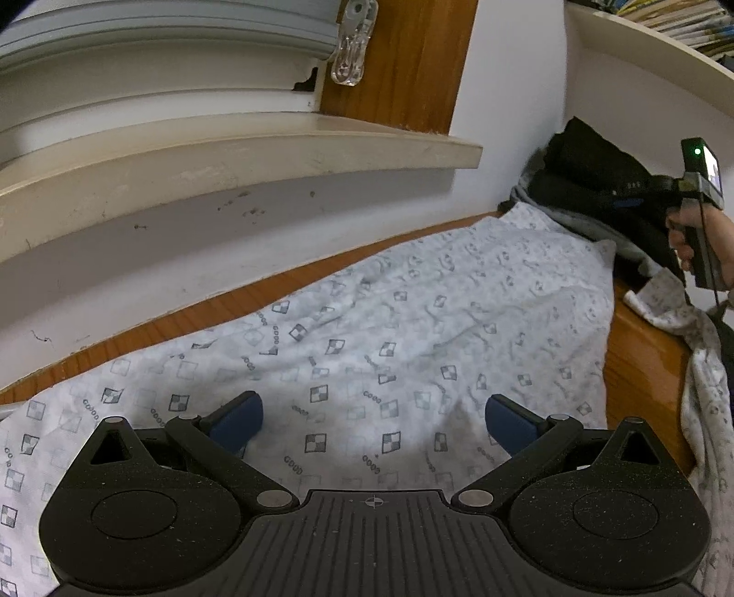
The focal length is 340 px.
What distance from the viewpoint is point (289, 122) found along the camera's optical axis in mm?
201

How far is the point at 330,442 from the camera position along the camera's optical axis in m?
0.13

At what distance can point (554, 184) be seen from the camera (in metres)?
0.51

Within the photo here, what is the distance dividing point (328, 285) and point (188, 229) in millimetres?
98

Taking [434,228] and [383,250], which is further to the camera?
[434,228]

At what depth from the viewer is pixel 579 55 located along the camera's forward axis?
20.95 inches

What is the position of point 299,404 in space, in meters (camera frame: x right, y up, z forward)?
(-0.034, -0.042, 0.147)

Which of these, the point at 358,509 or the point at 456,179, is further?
the point at 456,179

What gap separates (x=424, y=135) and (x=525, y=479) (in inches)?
10.50

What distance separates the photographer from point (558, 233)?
47.1 centimetres

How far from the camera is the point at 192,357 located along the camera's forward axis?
15.3 cm

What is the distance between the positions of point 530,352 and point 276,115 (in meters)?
0.27

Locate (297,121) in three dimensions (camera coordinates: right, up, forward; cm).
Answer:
(-5.6, 13.6, 21.5)

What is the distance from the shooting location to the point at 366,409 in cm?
15.3

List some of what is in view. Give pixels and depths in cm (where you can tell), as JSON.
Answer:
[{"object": "shelf", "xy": [642, 51]}, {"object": "wooden table", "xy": [642, 358], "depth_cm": 25.6}, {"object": "windowsill", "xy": [230, 152], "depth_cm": 13.7}]

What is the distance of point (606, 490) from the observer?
0.05 metres

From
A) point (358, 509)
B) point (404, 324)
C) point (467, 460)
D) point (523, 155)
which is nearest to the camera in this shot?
point (358, 509)

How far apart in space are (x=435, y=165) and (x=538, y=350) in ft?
0.57
